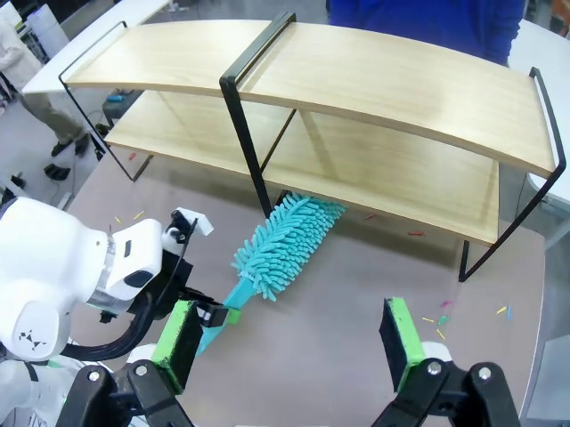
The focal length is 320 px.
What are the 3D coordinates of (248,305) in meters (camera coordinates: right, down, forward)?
(-0.069, 0.162, 0.590)

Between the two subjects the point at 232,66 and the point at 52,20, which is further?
the point at 52,20

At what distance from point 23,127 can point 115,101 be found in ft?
6.74

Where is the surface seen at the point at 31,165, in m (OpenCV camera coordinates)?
(-2.317, -0.489, 2.261)

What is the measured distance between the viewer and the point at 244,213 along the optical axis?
68.8 centimetres

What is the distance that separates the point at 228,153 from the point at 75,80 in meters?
0.34

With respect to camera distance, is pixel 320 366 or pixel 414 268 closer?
pixel 320 366

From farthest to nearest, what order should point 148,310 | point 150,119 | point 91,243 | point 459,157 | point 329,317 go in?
point 150,119, point 329,317, point 459,157, point 148,310, point 91,243

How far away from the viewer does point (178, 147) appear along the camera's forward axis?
59.3cm

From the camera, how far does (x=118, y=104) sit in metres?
1.77

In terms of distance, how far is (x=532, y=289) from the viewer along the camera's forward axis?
0.51 m

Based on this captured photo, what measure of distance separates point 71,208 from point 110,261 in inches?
25.28

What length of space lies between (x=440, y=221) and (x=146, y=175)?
694 mm

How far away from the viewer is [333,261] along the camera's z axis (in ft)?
2.00

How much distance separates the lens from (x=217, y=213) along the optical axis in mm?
697

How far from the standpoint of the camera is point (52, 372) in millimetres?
578

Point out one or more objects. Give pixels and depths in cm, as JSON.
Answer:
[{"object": "duster", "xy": [283, 243], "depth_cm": 50.5}, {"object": "shelves", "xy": [374, 80], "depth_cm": 35.4}]

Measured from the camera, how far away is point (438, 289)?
1.810 feet
